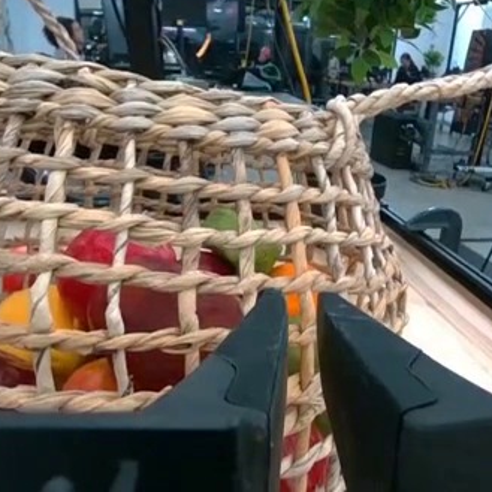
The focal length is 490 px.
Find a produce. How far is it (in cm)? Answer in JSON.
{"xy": [93, 377], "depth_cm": 17.4}
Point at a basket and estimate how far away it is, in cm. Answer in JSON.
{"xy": [196, 150], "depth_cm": 20.1}
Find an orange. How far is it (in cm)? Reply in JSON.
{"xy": [283, 269], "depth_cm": 20.9}
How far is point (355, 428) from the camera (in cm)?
8.0
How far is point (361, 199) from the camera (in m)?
0.24
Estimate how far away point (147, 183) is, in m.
0.19
